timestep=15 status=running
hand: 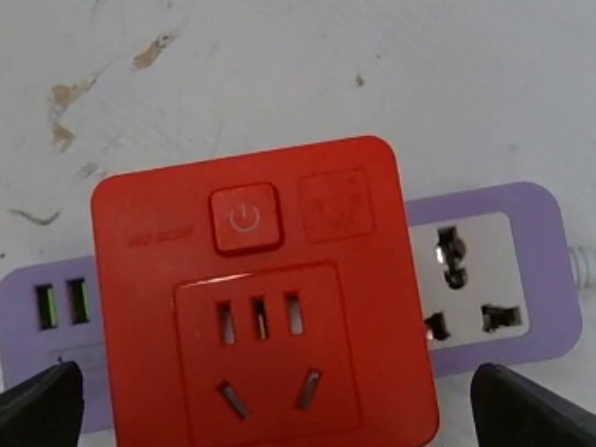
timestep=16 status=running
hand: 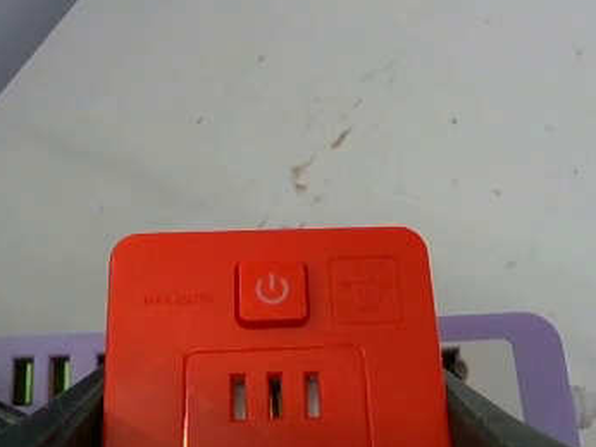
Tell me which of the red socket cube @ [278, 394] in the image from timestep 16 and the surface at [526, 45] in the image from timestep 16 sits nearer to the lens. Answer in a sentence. Of the red socket cube @ [278, 394] in the image from timestep 16 and the surface at [526, 45] in the image from timestep 16, the shallower in depth is the red socket cube @ [278, 394] in the image from timestep 16.
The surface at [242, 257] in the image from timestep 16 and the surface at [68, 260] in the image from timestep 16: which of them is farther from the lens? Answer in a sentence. For the surface at [242, 257] in the image from timestep 16 versus the surface at [68, 260] in the image from timestep 16, the deeper object is the surface at [68, 260] in the image from timestep 16.
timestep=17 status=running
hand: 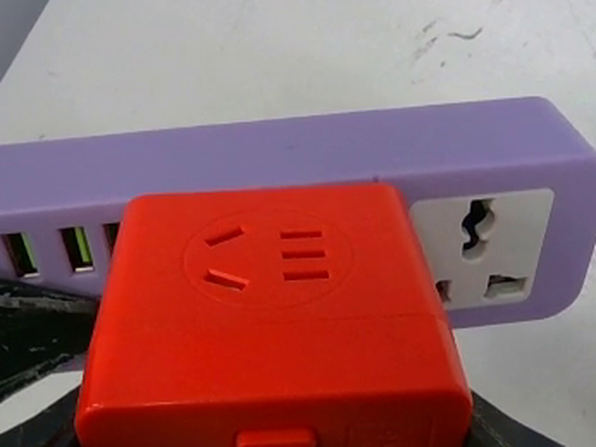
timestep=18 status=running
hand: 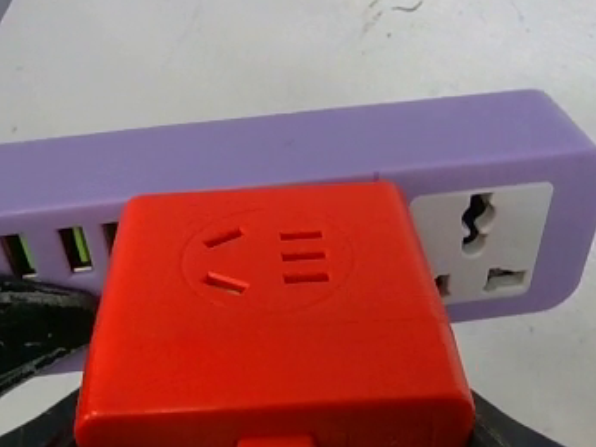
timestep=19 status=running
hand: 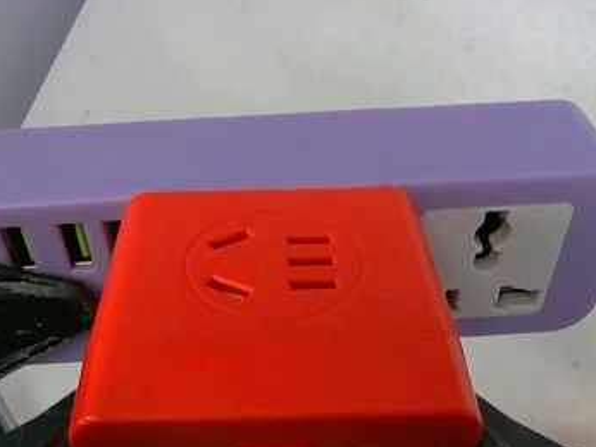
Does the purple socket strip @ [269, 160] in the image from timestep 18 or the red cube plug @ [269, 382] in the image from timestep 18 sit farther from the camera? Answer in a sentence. Of the purple socket strip @ [269, 160] in the image from timestep 18 and the red cube plug @ [269, 382] in the image from timestep 18, the one farther from the camera is the purple socket strip.
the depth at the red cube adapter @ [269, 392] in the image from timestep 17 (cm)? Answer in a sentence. The distance between the lens and the red cube adapter @ [269, 392] in the image from timestep 17 is 9 centimeters.
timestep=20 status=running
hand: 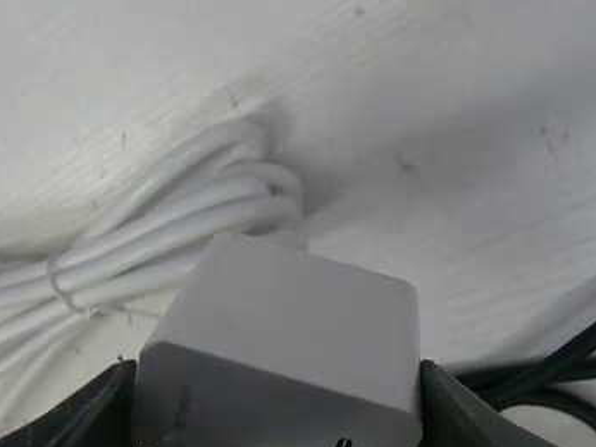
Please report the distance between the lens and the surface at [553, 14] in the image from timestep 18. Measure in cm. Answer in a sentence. Relative to the camera, the surface at [553, 14] in the image from timestep 18 sits at a depth of 33 centimeters.
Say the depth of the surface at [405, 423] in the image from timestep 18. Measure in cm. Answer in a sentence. In camera coordinates, the surface at [405, 423] in the image from timestep 18 has a depth of 10 centimeters.
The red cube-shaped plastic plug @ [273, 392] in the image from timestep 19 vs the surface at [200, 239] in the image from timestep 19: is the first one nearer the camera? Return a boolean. true
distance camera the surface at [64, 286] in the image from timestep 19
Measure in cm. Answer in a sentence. From where the picture was taken, the surface at [64, 286] in the image from timestep 19 is about 14 centimeters away.
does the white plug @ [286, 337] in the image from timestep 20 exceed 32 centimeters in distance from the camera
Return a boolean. false
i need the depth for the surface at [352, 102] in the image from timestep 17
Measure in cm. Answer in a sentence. The surface at [352, 102] in the image from timestep 17 lies at roughly 36 centimeters from the camera.
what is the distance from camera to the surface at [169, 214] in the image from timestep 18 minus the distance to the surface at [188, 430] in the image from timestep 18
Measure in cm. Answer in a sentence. The distance from the camera to the surface at [169, 214] in the image from timestep 18 minus the distance to the surface at [188, 430] in the image from timestep 18 comes out to 3 centimeters.
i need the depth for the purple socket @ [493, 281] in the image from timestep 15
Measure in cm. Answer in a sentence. Looking through the camera, the purple socket @ [493, 281] in the image from timestep 15 is about 18 centimeters away.
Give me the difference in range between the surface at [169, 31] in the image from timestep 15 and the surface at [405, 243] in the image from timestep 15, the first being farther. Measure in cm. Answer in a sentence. Seen from the camera, the surface at [169, 31] in the image from timestep 15 lies further off than the surface at [405, 243] in the image from timestep 15 by about 11 centimeters.
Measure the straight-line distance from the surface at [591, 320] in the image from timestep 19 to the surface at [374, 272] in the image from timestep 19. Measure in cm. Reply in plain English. Straight-line distance, the surface at [591, 320] in the image from timestep 19 to the surface at [374, 272] in the image from timestep 19: 22 centimeters.
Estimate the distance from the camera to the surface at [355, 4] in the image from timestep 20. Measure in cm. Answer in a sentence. The distance from the camera to the surface at [355, 4] in the image from timestep 20 comes out to 21 centimeters.
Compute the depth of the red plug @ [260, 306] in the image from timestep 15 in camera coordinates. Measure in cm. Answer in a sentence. Relative to the camera, the red plug @ [260, 306] in the image from timestep 15 sits at a depth of 13 centimeters.
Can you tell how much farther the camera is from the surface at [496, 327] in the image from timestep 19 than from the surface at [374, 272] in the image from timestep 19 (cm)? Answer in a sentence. The difference in camera distance, the surface at [496, 327] in the image from timestep 19 minus the surface at [374, 272] in the image from timestep 19, is 5 centimeters.
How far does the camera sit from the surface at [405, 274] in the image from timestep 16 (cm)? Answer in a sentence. The distance between the lens and the surface at [405, 274] in the image from timestep 16 is 12 centimeters.
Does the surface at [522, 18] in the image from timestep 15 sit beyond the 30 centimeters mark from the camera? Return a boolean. false
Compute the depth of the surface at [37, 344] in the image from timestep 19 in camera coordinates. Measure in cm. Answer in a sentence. The surface at [37, 344] in the image from timestep 19 sits 15 centimeters from the camera.
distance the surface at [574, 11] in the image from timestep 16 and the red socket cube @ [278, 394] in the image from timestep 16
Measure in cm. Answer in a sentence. As the crow flies, the surface at [574, 11] in the image from timestep 16 to the red socket cube @ [278, 394] in the image from timestep 16 is 39 centimeters.
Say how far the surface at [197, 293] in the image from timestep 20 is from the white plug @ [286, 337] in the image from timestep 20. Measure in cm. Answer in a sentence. A string stretched from the surface at [197, 293] in the image from timestep 20 to the white plug @ [286, 337] in the image from timestep 20 would measure 2 centimeters.
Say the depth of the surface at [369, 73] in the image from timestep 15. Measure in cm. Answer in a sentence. Relative to the camera, the surface at [369, 73] in the image from timestep 15 sits at a depth of 23 centimeters.
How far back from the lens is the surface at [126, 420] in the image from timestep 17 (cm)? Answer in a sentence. The camera sees the surface at [126, 420] in the image from timestep 17 at a depth of 9 centimeters.
